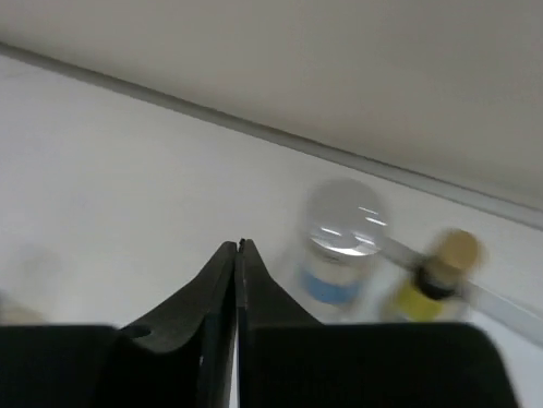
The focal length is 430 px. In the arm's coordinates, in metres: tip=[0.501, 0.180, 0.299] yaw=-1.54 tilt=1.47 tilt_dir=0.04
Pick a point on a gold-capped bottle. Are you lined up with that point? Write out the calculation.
Gold-capped bottle: at (432, 286)
Where the gripper would land if lowered vertically: (269, 391)
Gap right in the image ≈ 0.116 m
Gap up in the image ≈ 0.044 m
Image right, in the arm's axes = (cos(yaw), sin(yaw)) = (cos(-1.54), sin(-1.54)) = (0.031, -1.000)
Image up, in the arm's axes = (-sin(yaw), cos(yaw)) = (1.000, 0.031)
Move = gap right × image right + gap up × image up = 0.116 × (0.031, -1.000) + 0.044 × (1.000, 0.031) = (0.048, -0.115) m
New position = tip + move = (0.501, 0.180) + (0.048, -0.115) = (0.549, 0.065) m
Length of the move = √(0.048² + (-0.115)²) = 0.125 m
Lined up (within 0.02 m)? 0.125 ≥ 0.02, so no
